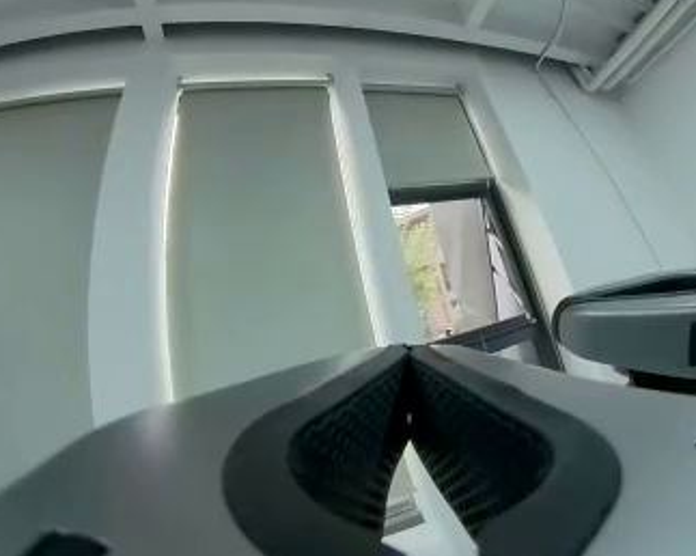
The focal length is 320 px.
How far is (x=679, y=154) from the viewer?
145.5cm

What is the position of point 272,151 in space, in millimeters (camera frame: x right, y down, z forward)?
(-344, -536, 1349)

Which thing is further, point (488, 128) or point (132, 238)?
point (488, 128)

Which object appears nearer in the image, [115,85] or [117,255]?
[117,255]

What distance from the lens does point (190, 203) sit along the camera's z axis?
1240 millimetres

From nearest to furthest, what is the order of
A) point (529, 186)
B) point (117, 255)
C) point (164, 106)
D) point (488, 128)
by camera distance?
point (117, 255) < point (164, 106) < point (529, 186) < point (488, 128)

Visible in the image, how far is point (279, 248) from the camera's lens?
1262 mm

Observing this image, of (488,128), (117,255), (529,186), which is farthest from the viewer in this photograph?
(488,128)

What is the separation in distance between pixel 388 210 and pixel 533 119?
1133mm

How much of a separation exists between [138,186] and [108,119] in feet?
1.68

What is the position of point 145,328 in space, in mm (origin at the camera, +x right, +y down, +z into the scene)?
(-626, 179, 984)

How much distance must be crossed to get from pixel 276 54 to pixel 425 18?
0.80 meters

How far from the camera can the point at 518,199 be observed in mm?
1450

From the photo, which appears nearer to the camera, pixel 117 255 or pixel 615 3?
pixel 117 255

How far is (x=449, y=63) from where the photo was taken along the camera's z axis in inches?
58.00

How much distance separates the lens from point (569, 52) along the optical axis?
60.13 inches

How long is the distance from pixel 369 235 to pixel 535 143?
1.11 m

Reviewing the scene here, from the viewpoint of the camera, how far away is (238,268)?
121.8 cm

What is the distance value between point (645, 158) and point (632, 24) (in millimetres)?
1110

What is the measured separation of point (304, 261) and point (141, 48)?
1243 mm

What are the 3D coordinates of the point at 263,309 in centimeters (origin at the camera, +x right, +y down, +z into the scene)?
(-30.1, 11.7, 120.1)

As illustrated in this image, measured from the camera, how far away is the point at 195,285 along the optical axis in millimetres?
1178

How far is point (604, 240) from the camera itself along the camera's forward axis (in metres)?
1.36
